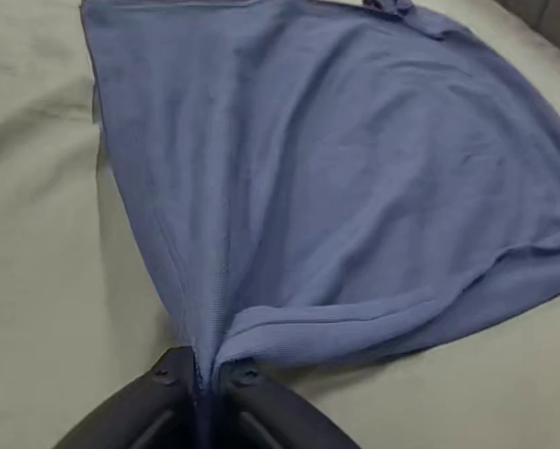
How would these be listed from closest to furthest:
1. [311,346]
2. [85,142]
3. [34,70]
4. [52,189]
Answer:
[311,346], [52,189], [85,142], [34,70]

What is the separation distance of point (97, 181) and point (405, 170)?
0.197 metres

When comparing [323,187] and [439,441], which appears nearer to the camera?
[439,441]

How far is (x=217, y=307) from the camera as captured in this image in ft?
0.485

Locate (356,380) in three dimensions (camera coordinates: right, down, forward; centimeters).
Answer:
(3.8, 7.4, 17.3)

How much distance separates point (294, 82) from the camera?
0.935 feet

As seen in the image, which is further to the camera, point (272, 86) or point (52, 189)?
point (272, 86)

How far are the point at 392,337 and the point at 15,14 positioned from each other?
1.517ft

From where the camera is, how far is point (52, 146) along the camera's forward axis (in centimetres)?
20.8

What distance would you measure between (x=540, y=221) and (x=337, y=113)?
18.9 cm

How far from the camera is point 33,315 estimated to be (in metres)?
0.146

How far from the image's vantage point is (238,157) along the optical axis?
0.215 metres

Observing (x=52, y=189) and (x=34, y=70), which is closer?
(x=52, y=189)

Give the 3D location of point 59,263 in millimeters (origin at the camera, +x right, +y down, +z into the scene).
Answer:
(-107, 21, 166)

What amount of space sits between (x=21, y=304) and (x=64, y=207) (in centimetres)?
6.1

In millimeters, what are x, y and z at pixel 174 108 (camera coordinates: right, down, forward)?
(-67, -74, 230)

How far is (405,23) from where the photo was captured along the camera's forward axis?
49.7cm

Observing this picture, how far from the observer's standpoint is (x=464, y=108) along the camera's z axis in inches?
13.84

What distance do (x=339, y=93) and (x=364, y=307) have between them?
0.633 ft

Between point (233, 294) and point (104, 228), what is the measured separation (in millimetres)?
81

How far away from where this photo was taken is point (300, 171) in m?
0.229

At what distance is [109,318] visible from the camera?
158 millimetres

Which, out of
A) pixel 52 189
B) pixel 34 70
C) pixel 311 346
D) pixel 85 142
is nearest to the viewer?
pixel 311 346
